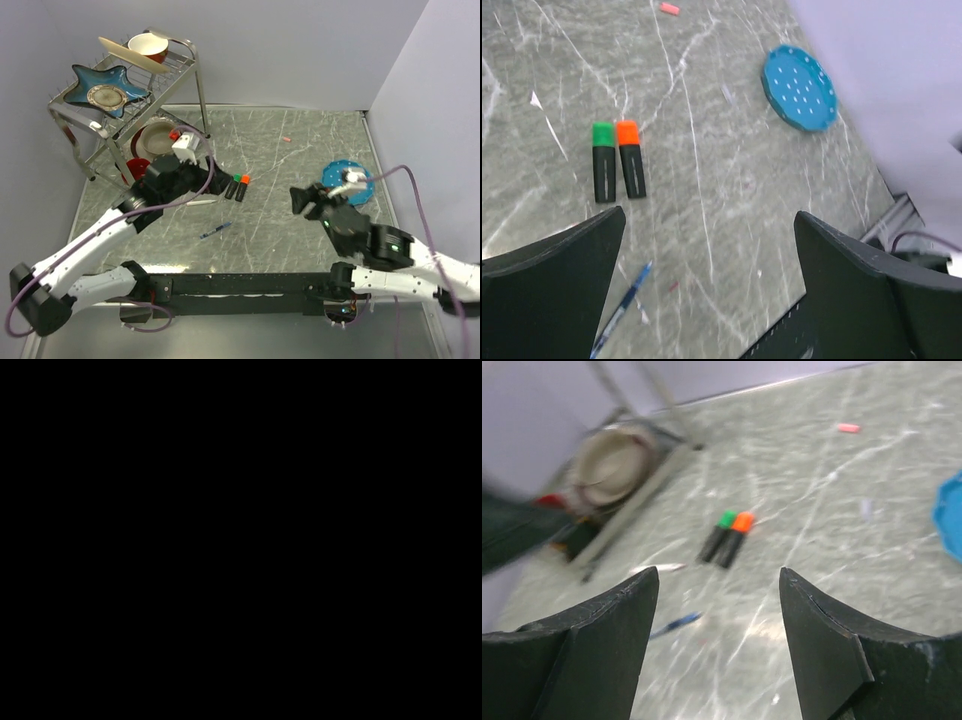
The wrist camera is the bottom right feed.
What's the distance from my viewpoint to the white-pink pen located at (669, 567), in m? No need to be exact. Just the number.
0.55
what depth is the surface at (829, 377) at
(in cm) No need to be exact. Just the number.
62
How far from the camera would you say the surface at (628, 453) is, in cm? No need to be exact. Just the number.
67
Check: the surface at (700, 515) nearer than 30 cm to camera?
No
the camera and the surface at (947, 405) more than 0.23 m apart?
Yes
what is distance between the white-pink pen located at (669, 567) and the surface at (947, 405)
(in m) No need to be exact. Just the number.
0.55
